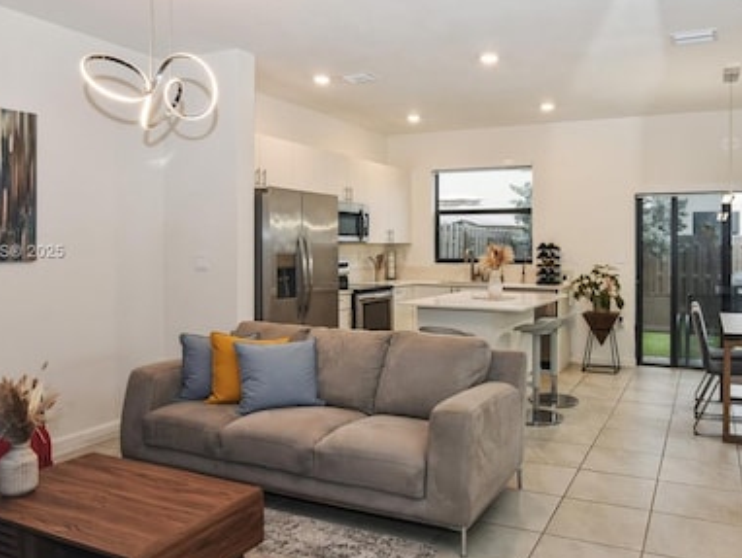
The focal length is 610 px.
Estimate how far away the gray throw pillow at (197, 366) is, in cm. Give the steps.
Edges: (195, 333), (195, 400)
True size ≈ 39.3 cm
Size in pixels = 400 - 333 = 67 px
Depth = focal length * true size / size in pixels = 610 * 39.3 / 67 = 357.8 cm
